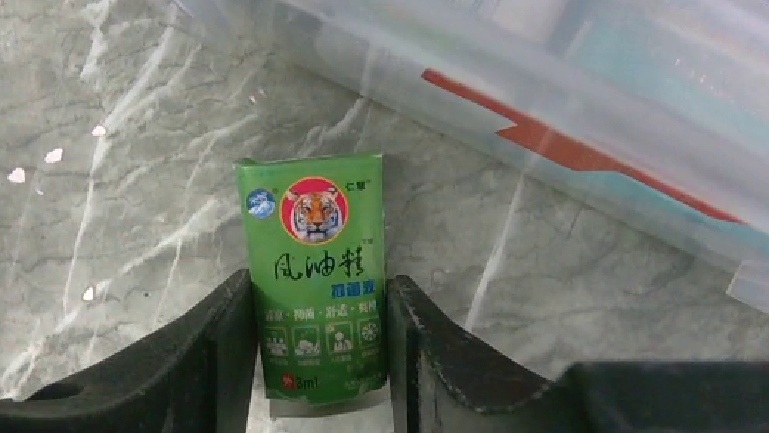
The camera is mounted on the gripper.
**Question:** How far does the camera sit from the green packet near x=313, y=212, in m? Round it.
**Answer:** 0.13 m

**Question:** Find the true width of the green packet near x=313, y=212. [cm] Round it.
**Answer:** 3 cm

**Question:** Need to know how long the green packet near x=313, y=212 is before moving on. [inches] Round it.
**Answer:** 2 in

